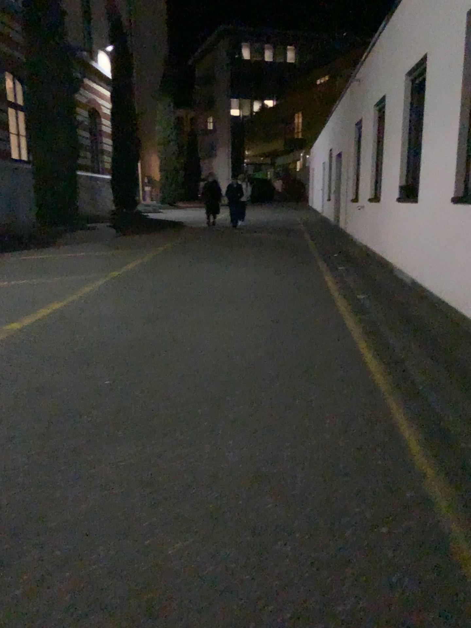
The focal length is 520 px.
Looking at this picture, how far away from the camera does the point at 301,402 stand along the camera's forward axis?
11.2 ft

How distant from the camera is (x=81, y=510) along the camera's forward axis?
2.21m

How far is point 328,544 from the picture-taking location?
81.0 inches

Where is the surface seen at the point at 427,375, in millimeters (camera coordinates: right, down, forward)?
(1437, 510, 3873)

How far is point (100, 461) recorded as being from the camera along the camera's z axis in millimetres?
2605

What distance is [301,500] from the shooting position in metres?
2.34

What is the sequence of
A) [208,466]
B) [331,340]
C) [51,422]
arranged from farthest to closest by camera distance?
[331,340], [51,422], [208,466]

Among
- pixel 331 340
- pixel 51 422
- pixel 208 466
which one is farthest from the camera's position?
pixel 331 340

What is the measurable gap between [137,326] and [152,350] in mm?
720

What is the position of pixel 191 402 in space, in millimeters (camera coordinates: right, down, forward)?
(-277, 612, 3334)

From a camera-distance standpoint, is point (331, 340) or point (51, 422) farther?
point (331, 340)

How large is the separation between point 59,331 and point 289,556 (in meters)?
3.34

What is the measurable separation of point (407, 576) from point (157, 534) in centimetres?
96

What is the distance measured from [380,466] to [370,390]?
1.03m

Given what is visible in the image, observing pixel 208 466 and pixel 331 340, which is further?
pixel 331 340

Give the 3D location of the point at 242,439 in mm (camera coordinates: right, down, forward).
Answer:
(47, 735, 2887)

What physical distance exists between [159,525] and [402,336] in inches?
130

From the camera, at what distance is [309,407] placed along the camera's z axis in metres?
3.34

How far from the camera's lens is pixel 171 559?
195 cm

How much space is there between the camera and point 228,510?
225 cm

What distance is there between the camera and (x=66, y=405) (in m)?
3.25

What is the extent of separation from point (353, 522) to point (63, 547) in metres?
1.18
